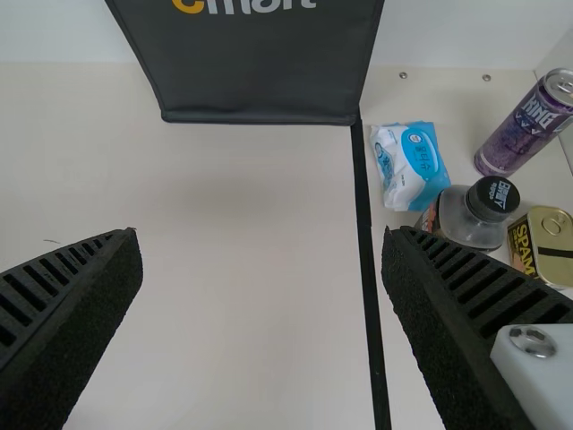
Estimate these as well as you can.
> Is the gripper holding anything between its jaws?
No, it's empty.
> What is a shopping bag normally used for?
Carrying purchased goods.
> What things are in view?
A dark bag with a logo, a blue and white packet, a purple can, a black-capped bottle, a Spam tin and the gripper's black jaws are on or above a pale table.
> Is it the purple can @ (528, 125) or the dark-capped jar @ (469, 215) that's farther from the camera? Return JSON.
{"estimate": "purple can"}
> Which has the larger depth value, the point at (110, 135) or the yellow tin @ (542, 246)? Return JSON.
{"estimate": "point at (110, 135)"}
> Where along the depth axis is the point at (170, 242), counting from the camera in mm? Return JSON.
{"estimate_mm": 455}
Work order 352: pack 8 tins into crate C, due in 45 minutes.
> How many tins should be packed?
8 tins
